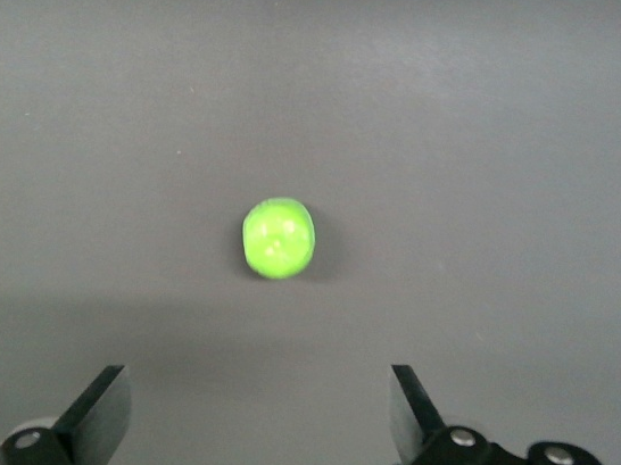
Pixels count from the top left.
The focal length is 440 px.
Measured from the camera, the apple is 0.398 metres away.
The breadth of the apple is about 0.068 metres.
